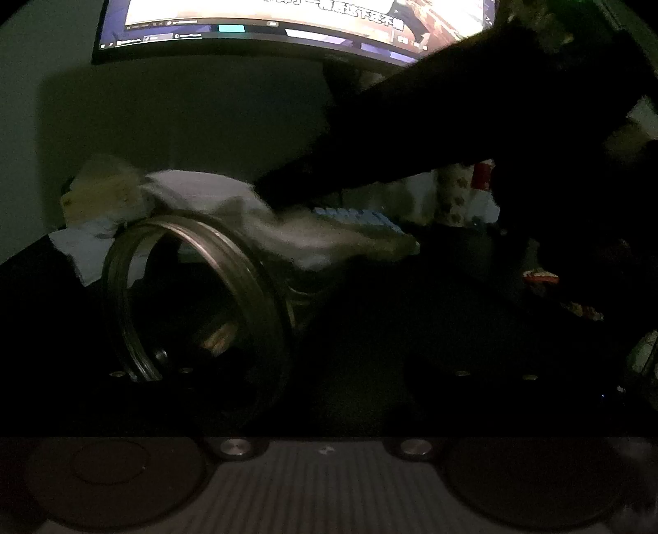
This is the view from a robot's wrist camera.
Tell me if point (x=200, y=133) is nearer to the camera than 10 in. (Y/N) N
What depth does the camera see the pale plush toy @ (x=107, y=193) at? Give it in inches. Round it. 16
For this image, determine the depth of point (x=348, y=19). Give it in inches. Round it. 14
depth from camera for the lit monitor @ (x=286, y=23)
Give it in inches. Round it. 13
